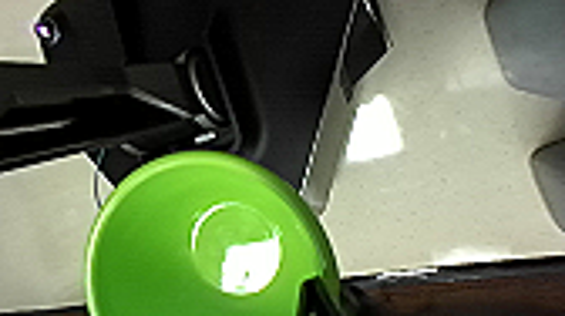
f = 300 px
1. For the light green bowl seen at 213,240 and the spot at pixel 92,250, how much farther from the camera is the first, in centimeters? Number only.
3.2
2. For the spot at pixel 479,277 and the spot at pixel 193,79, how much farther from the camera is the first, in centimeters? Number only.
32.1
3. For the spot at pixel 405,115 and the spot at pixel 257,139, how much farther from the camera is the first, in centimeters? Number only.
24.3
4. For the spot at pixel 539,290 and the spot at pixel 203,112, how much farther from the camera is the first, in centimeters? Number only.
27.0
5. distance the spot at pixel 193,79 and the spot at pixel 405,115
In centimeters, please. Number only.
50.2
